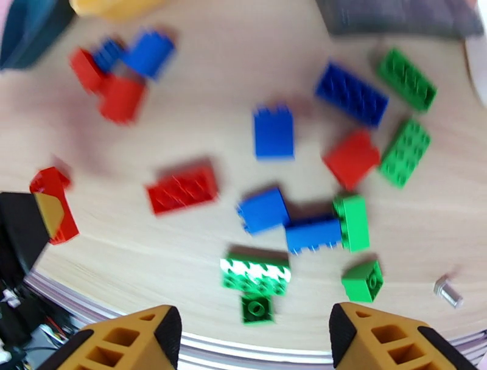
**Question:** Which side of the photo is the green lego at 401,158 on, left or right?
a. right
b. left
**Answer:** a.

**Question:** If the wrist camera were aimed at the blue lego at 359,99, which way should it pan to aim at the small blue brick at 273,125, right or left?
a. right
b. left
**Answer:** b.

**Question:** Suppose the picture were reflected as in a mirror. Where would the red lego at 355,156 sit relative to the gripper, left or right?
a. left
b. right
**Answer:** a.

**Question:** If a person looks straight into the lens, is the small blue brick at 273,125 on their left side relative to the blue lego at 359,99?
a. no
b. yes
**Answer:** a.

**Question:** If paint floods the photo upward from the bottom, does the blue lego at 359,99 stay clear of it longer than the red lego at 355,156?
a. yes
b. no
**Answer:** a.

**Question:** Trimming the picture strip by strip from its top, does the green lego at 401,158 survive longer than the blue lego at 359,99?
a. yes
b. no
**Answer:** a.

